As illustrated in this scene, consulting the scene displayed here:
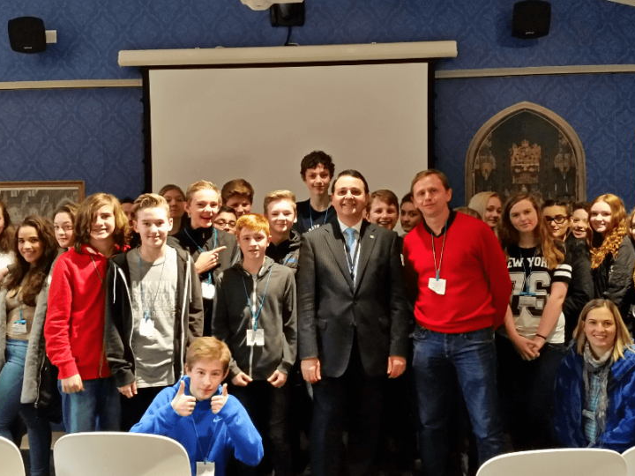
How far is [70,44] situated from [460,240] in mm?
3740

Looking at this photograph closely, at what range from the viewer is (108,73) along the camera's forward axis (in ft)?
16.3

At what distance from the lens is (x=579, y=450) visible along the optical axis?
1.67 metres

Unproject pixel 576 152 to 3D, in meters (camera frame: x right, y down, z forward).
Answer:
(2.01, -0.66, 4.93)

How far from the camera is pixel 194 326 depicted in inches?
108

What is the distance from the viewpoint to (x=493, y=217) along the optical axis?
12.7 feet

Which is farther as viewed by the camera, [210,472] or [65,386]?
[65,386]

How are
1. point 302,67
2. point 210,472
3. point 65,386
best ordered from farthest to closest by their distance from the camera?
point 302,67
point 65,386
point 210,472

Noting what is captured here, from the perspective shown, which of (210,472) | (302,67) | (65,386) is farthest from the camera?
(302,67)

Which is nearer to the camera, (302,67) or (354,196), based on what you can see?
(354,196)

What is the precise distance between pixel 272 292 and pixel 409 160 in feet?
8.00

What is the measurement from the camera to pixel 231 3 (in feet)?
16.3

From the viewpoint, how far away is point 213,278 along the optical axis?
9.77 feet

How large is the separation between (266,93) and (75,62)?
1572mm

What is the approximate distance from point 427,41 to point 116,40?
246 cm

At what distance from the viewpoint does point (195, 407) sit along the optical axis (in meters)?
2.28

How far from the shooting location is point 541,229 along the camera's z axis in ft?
10.7

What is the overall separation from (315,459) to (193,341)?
0.87 m

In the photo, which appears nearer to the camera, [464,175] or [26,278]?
[26,278]

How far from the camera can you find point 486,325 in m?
2.84

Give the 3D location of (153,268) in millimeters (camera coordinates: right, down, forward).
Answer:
(-714, 133, 2708)

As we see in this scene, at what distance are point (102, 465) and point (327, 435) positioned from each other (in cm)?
135

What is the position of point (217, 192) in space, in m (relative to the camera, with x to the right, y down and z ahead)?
(-0.50, -0.23, 3.12)
